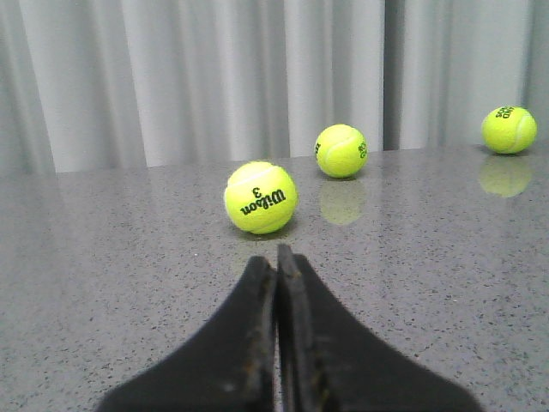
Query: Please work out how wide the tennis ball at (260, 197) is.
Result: 64 mm
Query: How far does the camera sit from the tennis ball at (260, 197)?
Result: 364 mm
